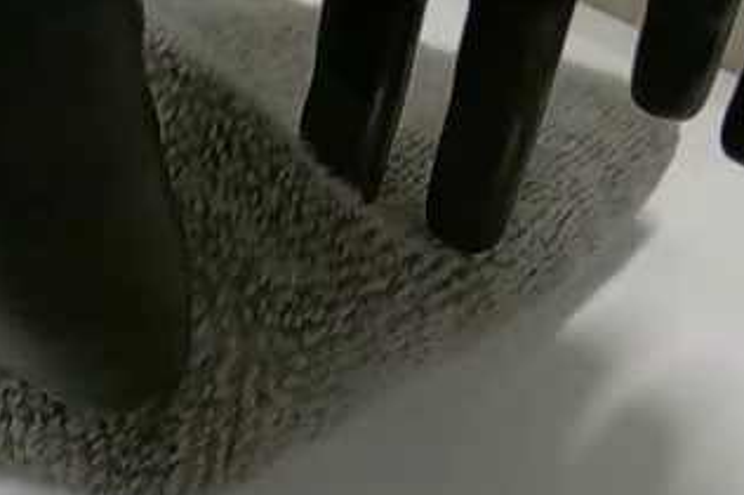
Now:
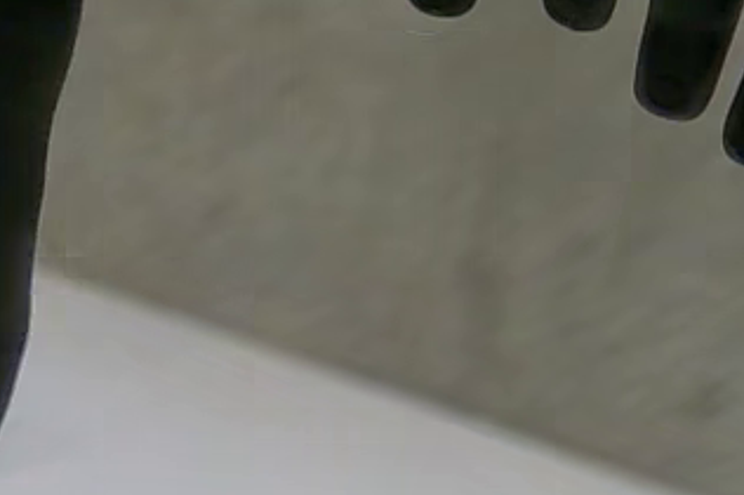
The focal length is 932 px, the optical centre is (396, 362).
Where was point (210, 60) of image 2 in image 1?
out of view
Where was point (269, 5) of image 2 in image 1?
out of view
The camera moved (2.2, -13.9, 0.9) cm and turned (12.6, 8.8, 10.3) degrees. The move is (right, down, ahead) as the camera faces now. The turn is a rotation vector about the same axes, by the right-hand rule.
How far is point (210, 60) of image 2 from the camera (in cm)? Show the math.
Match in image 1: out of view, so can't triangulate
Depth: about 75.9 cm
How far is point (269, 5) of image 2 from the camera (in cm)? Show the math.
Match in image 1: out of view, so can't triangulate
Depth: about 72.9 cm
